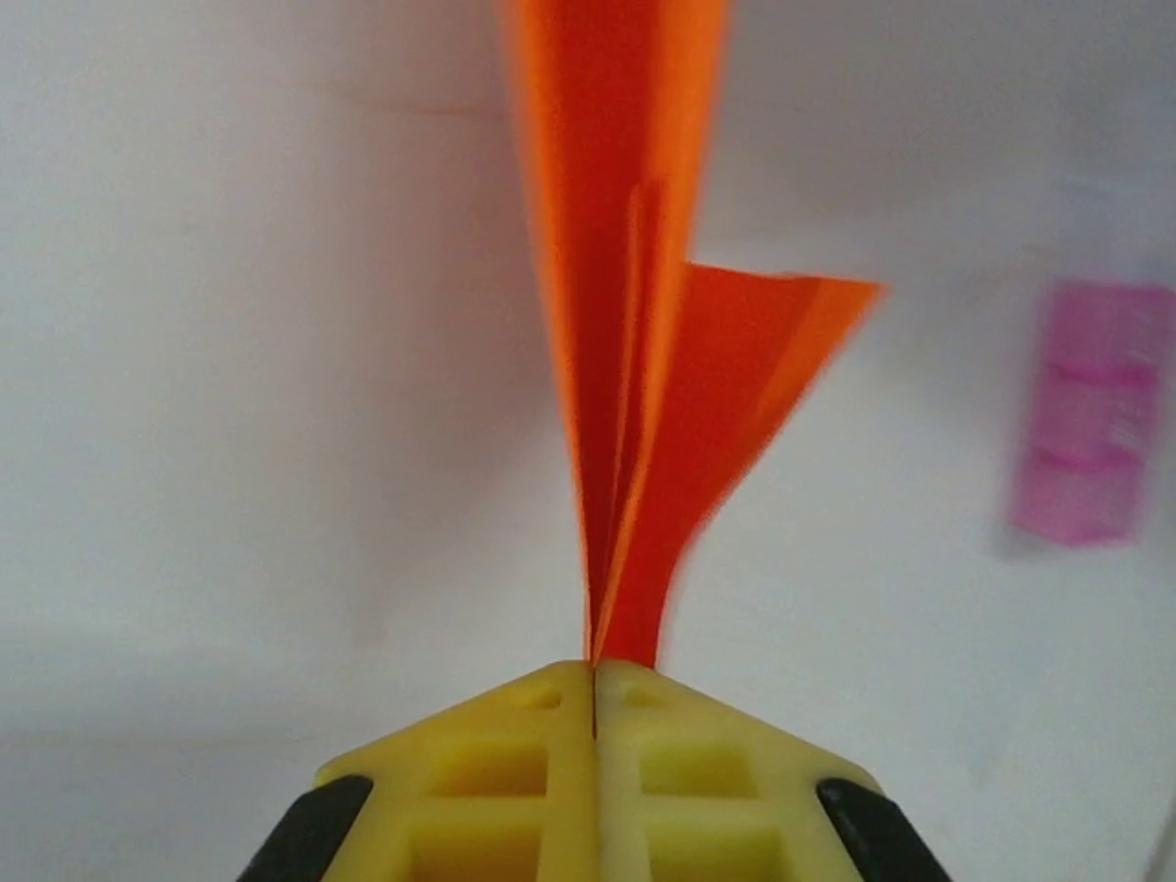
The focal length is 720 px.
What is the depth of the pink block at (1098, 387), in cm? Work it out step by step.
True span ≈ 8.4 cm
Opposite edges: (1070, 544), (1117, 283)
Apparent span = sqrt((1117 - 1070)^2 + (544 - 283)^2) = 265 px
Distance from the camera = focal length * true span / apparent span = 720 * 8.4 / 265 = 22.8 cm
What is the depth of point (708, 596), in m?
0.196
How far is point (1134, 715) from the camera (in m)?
0.329
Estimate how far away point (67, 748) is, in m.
0.132
